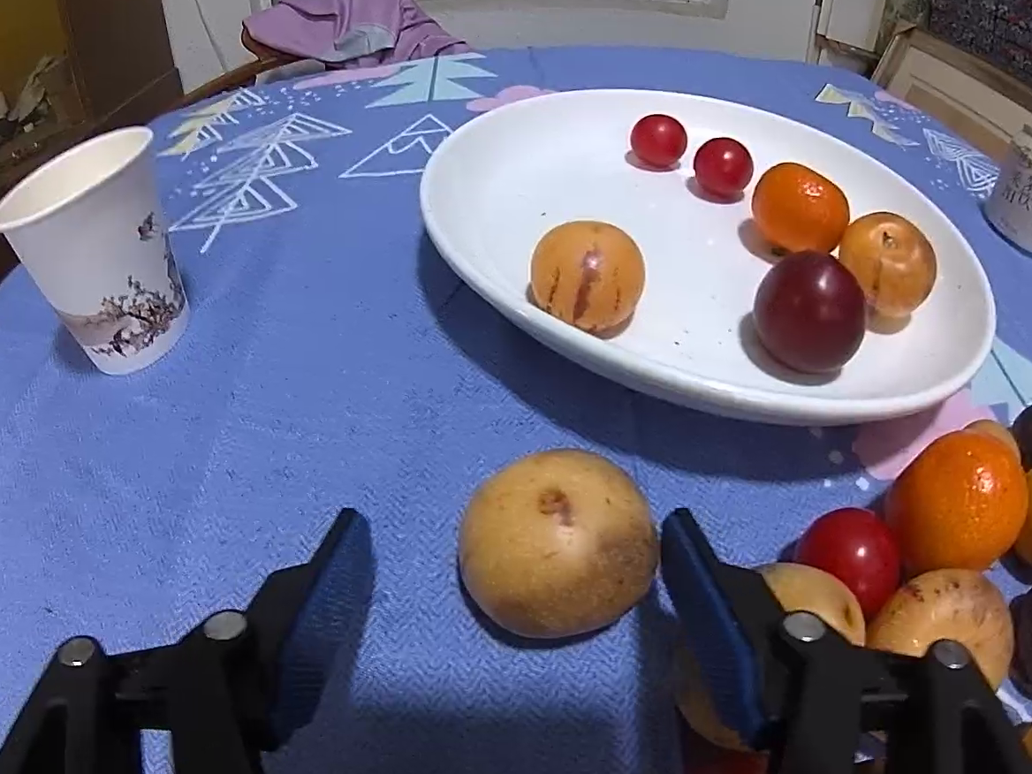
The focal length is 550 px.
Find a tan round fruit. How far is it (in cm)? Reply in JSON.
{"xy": [557, 544], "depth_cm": 10.6}
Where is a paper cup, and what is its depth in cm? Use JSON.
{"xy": [87, 225], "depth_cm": 13.5}
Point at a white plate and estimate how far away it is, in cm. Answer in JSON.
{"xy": [533, 166], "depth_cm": 26.0}
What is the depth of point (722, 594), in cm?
8.2
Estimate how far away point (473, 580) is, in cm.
11.2
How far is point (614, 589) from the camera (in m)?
0.107
